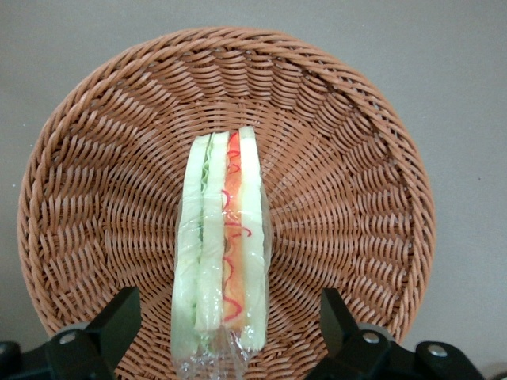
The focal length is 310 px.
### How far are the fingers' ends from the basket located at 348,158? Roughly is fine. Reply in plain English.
The basket located at 348,158 is 14 centimetres away.

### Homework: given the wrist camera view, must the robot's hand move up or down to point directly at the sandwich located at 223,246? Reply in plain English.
Up in the wrist-cam view.

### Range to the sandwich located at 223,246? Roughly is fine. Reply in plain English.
I'd estimate 16 centimetres.

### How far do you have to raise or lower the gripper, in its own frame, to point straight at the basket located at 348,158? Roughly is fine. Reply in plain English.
It's 7 centimetres up.

